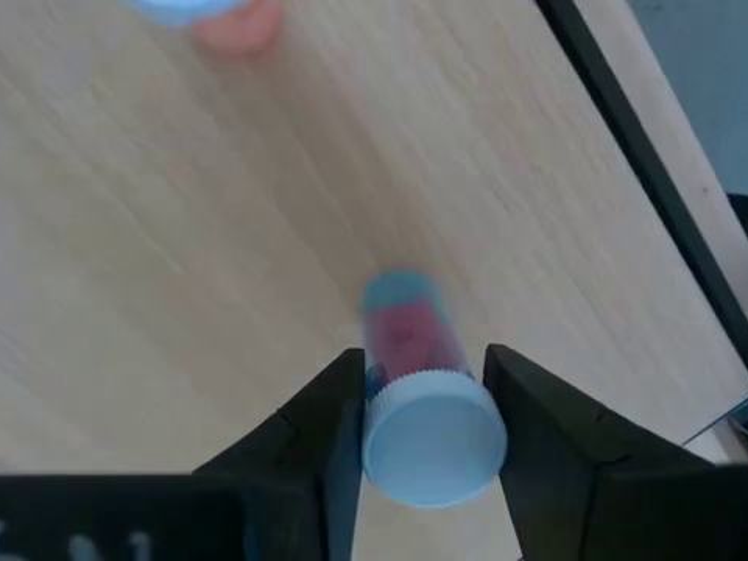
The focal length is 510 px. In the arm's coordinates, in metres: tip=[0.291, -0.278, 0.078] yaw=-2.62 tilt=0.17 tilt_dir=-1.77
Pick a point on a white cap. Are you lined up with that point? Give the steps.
White cap: at (433, 430)
Going straight down, the gripper lands at: (422, 366)
Offset right in the picture: about -0.004 m
Offset up in the picture: about -0.001 m
Picture right, in the arm's axes = (cos(yaw), sin(yaw)) = (cos(-2.62), sin(-2.62)) = (-0.867, -0.498)
Picture up, in the arm's axes = (-sin(yaw), cos(yaw)) = (0.498, -0.867)
Move = offset right * picture right + offset up * picture up = -0.004 * (-0.867, -0.498) + (-0.001) * (0.498, -0.867) = (0.003, 0.003) m
Target = tip + move = (0.291, -0.278) + (0.003, 0.003) = (0.294, -0.275) m
Length of the move = sqrt(0.003^2 + 0.003^2) = 0.004 m
Lined up (within 0.02 m)? 0.004 < 0.02, so yes
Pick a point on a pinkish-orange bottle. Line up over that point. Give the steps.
Pinkish-orange bottle: at (232, 24)
Going straight down, the gripper lands at: (422, 366)
Offset right in the picture: about -0.041 m
Offset up in the picture: about 0.075 m
Picture right, in the arm's axes = (cos(yaw), sin(yaw)) = (cos(-2.62), sin(-2.62)) = (-0.867, -0.498)
Picture up, in the arm's axes = (-sin(yaw), cos(yaw)) = (0.498, -0.867)
Move = offset right * picture right + offset up * picture up = -0.041 * (-0.867, -0.498) + 0.075 * (0.498, -0.867) = (0.073, -0.045) m
Target = tip + move = (0.291, -0.278) + (0.073, -0.045) = (0.364, -0.323) m
Length of the move = sqrt(0.073^2 + (-0.045)^2) = 0.086 m
Lined up to begin with (within 0.02 m)? 0.086 >= 0.02, so no
